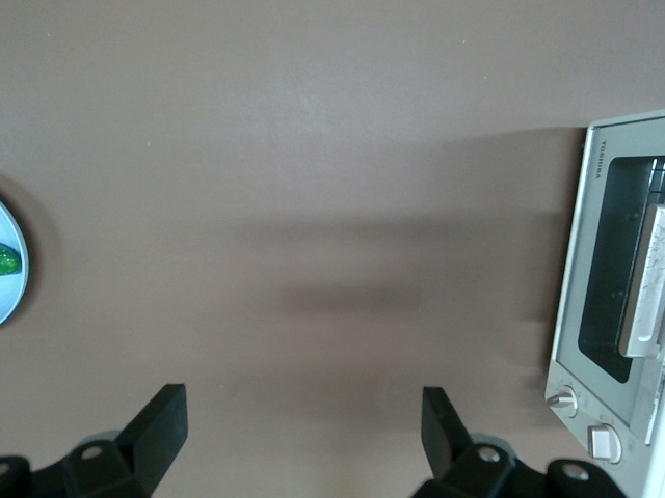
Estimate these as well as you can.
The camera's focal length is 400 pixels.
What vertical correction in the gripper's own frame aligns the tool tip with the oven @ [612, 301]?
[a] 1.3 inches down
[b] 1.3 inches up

a

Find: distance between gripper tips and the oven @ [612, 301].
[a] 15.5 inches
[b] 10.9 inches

a

